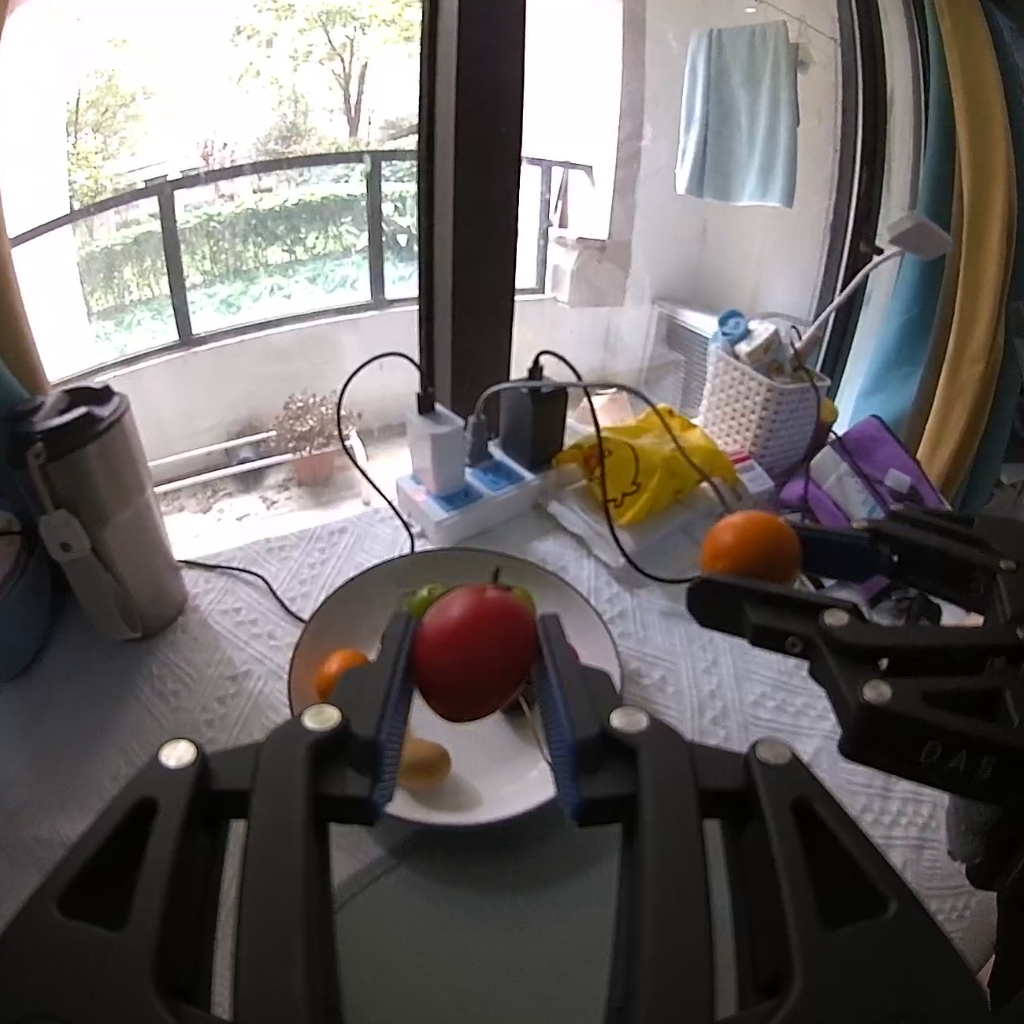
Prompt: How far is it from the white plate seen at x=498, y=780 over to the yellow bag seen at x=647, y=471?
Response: 23.0 cm

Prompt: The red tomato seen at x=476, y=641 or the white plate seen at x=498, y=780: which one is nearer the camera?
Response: the red tomato

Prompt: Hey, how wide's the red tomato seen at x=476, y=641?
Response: 3.2 cm

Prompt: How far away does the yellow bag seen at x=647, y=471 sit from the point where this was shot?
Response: 33.0 cm

